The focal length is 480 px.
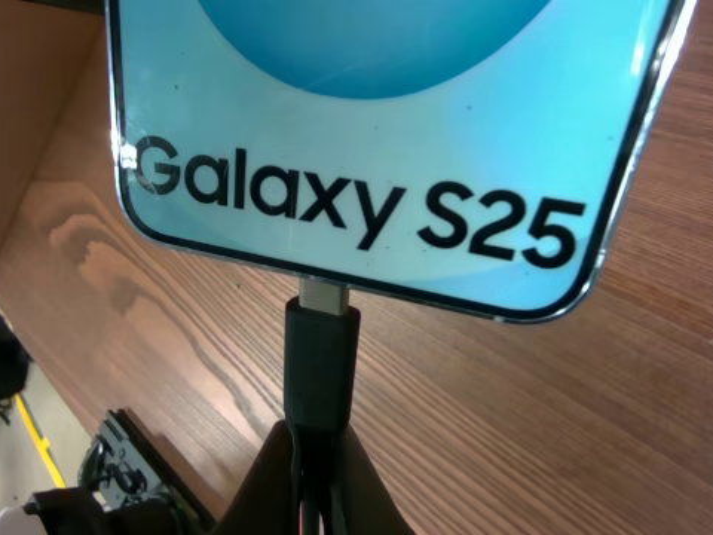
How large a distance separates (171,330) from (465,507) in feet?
1.12

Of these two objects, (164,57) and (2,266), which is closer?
(164,57)

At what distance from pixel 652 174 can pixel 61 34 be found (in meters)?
0.75

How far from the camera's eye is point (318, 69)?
61 mm

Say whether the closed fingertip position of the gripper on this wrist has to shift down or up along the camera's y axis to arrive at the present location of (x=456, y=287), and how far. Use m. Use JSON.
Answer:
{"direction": "up", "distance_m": 0.032}

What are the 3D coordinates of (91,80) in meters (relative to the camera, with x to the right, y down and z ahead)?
(-0.390, -0.275, 0.673)

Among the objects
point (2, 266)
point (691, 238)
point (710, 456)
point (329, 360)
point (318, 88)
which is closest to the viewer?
point (318, 88)

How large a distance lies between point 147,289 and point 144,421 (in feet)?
0.49

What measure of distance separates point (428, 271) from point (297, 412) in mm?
39

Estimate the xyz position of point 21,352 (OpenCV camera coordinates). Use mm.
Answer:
(-1386, 354, 1867)

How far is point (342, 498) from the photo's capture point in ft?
0.21

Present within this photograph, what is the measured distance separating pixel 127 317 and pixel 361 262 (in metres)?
0.56

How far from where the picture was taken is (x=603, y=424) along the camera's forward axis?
32.8 cm

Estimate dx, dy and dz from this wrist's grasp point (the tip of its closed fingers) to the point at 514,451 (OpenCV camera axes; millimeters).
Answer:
(119, 94, 253)

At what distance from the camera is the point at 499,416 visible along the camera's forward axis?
35.6 centimetres

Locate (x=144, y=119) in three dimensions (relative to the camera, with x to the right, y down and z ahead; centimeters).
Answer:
(-3.1, -2.2, 6.8)

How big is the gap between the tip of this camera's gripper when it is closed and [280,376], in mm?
361

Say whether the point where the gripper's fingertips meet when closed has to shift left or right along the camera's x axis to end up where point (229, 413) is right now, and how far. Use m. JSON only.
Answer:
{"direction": "left", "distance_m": 0.116}

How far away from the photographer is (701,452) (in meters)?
0.30

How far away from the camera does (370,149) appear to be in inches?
2.47

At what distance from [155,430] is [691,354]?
0.48 metres

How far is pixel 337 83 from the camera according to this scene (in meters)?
0.06

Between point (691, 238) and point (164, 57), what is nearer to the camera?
point (164, 57)

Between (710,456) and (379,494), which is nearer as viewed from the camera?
(379,494)

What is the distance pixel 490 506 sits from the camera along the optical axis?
0.35 metres

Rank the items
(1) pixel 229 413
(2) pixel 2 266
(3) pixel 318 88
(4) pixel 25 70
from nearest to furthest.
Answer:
(3) pixel 318 88
(1) pixel 229 413
(4) pixel 25 70
(2) pixel 2 266

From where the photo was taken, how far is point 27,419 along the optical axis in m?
1.93
